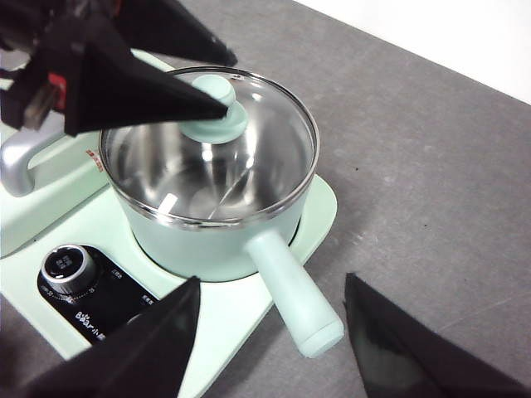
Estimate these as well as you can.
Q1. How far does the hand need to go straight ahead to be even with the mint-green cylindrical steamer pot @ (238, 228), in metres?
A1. 0.113 m

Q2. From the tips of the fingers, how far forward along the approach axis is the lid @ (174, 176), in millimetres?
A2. 150 mm

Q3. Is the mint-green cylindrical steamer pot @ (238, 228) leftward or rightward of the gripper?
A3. Left

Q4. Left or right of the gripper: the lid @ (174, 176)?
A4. Left

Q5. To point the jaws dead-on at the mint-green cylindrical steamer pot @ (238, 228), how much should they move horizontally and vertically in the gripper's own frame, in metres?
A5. Left 0.022 m and down 0.033 m

